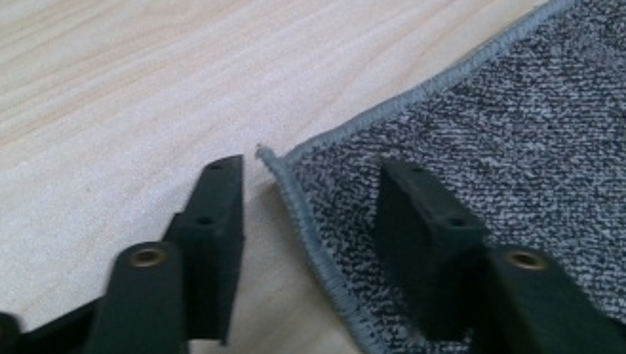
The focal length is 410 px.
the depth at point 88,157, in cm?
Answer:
11.3 cm
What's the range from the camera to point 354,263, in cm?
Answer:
9.4 cm
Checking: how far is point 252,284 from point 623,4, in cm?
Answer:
16.8 cm
